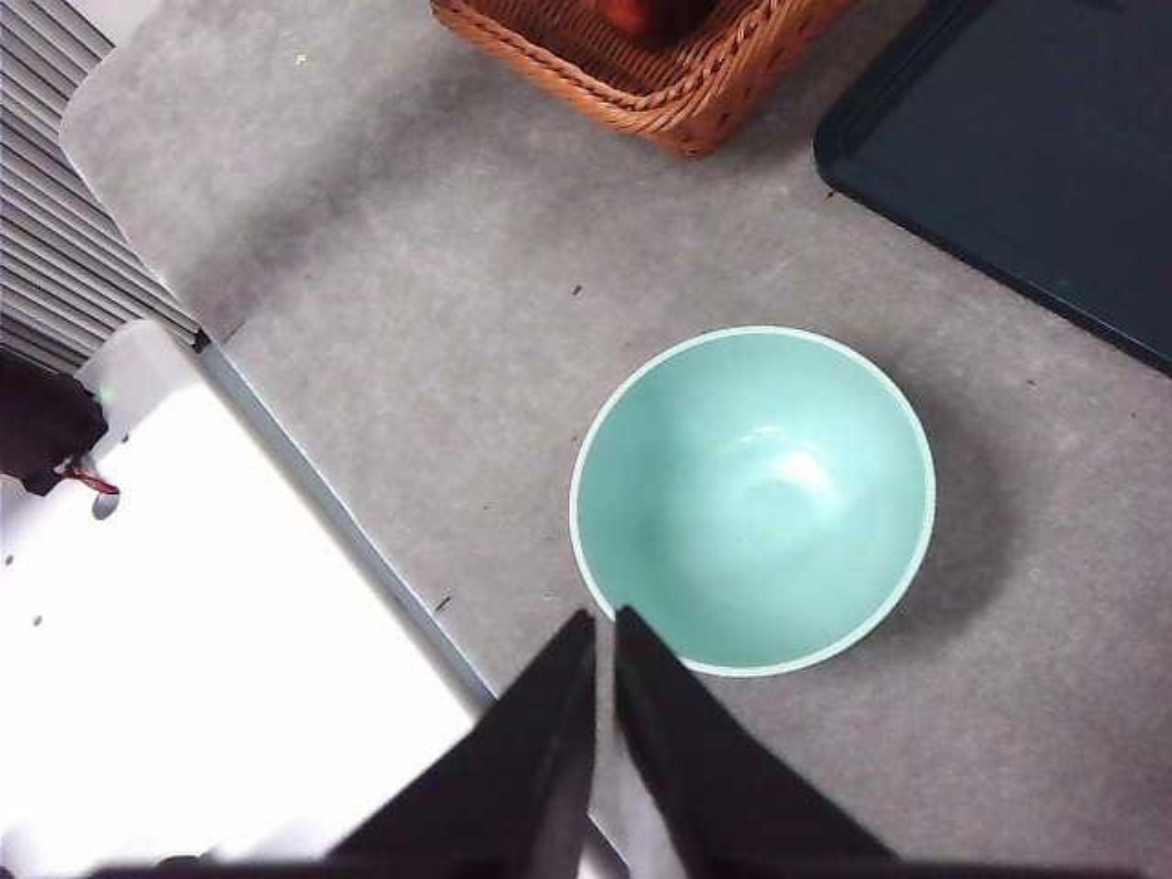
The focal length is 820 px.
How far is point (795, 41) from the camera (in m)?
0.372
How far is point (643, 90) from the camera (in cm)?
41.6
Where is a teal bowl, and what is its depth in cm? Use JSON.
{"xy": [751, 500], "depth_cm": 32.3}
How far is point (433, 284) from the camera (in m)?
0.429
